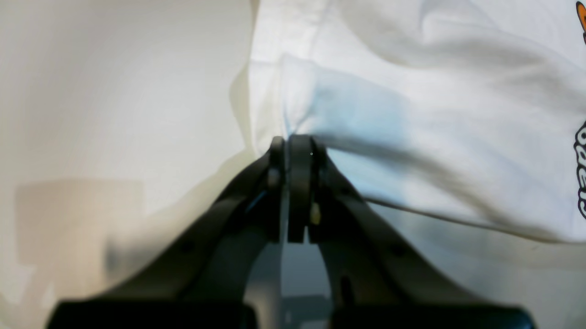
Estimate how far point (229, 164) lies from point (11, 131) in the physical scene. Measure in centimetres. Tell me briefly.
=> The distance of point (11, 131) from point (229, 164) is about 9.5 cm.
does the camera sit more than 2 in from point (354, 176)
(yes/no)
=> yes
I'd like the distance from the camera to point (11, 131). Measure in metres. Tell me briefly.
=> The estimated depth of point (11, 131) from the camera is 0.107 m.
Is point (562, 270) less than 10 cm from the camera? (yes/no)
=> no
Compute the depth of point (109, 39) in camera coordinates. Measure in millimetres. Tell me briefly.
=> Point (109, 39) sits 120 mm from the camera.
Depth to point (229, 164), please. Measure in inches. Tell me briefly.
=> The z-distance from the camera to point (229, 164) is 5.2 in.
